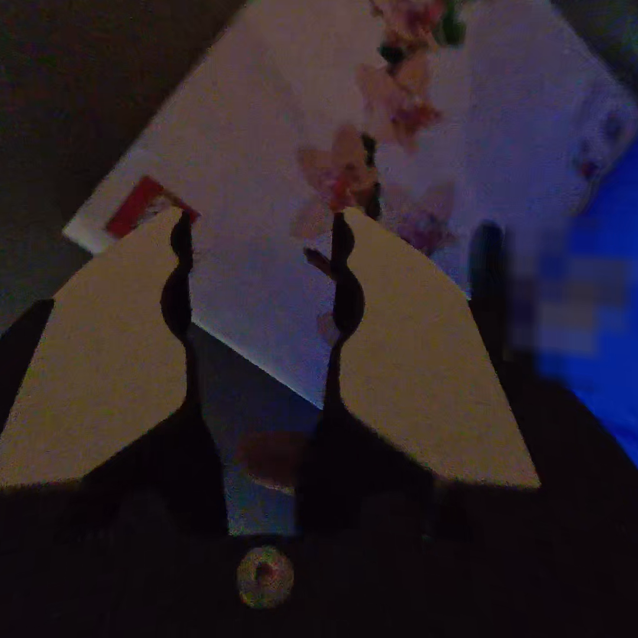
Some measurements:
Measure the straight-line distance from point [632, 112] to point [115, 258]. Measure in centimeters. Roughly 24.2 centimeters.
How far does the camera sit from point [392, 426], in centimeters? Point [392, 426] sits about 7.4 centimeters away.
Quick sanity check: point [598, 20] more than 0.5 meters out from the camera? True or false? False.
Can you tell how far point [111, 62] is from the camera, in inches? Point [111, 62] sits about 5.4 inches away.
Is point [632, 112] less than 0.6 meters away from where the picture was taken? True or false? True.
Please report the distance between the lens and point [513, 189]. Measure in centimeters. Roughly 20.6 centimeters from the viewpoint.
